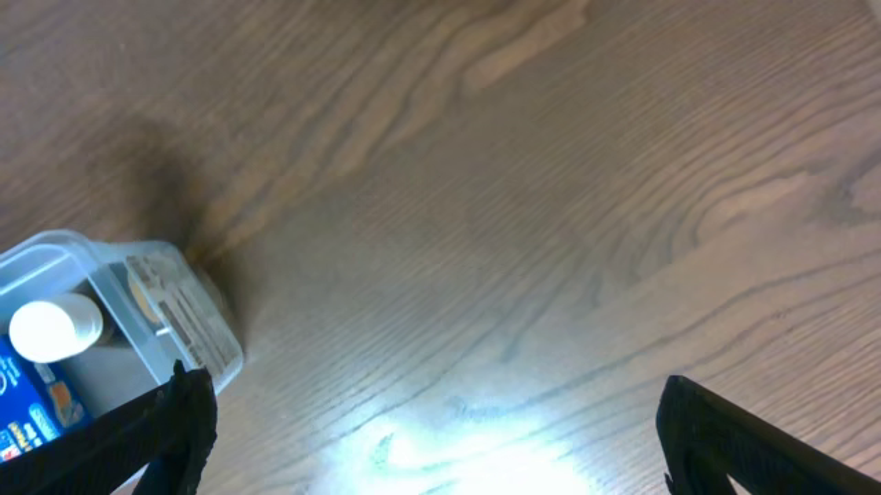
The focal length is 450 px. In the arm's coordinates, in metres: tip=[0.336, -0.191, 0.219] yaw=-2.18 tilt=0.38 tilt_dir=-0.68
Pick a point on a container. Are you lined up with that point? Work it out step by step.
Container: at (145, 283)
Spot straight below the gripper: (428, 277)
Offset right in the picture ≈ -0.163 m
Offset up in the picture ≈ 0.003 m
Picture right, in the arm's axes = (cos(yaw), sin(yaw)) = (cos(-2.18), sin(-2.18)) = (-0.572, -0.820)
Picture up, in the arm's axes = (-sin(yaw), cos(yaw)) = (0.820, -0.572)
Move = offset right × picture right + offset up × picture up = -0.163 × (-0.572, -0.820) + 0.003 × (0.820, -0.572) = (0.096, 0.132) m
New position = tip + move = (0.336, -0.191) + (0.096, 0.132) = (0.432, -0.059) m
Length of the move = √(0.096² + 0.132²) = 0.163 m
Lined up (within 0.02 m)? 0.163 ≥ 0.02, so no
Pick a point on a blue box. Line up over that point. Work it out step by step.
Blue box: at (44, 411)
Spot straight below the gripper: (428, 277)
Offset right in the picture ≈ -0.255 m
Offset up in the picture ≈ -0.089 m
Picture right, in the arm's axes = (cos(yaw), sin(yaw)) = (cos(-2.18), sin(-2.18)) = (-0.572, -0.820)
Picture up, in the arm's axes = (-sin(yaw), cos(yaw)) = (0.820, -0.572)
Move = offset right × picture right + offset up × picture up = -0.255 × (-0.572, -0.820) + (-0.089) × (0.820, -0.572) = (0.073, 0.260) m
New position = tip + move = (0.336, -0.191) + (0.073, 0.260) = (0.409, 0.069) m
Length of the move = √(0.073² + 0.260²) = 0.270 m
Lined up already (within 0.02 m)? 0.270 ≥ 0.02, so no
